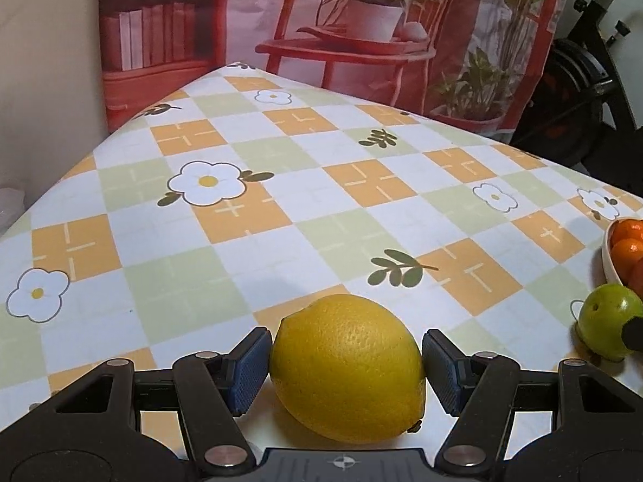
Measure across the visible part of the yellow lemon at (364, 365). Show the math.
True size ≈ 5.2 cm
Opposite edges: (275, 388), (420, 352)
Apparent size = √((420 - 275)² + (388 - 352)²) = 149 px
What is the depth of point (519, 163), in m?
0.412
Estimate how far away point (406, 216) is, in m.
0.291
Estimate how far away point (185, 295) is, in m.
0.200
